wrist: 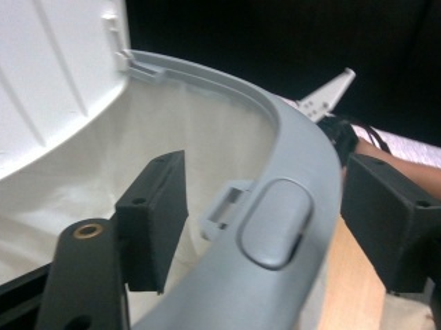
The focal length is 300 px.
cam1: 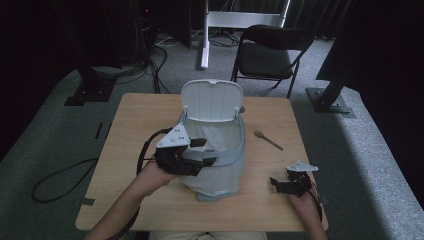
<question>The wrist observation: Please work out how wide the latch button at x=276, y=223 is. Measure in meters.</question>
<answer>My estimate is 0.019 meters.</answer>
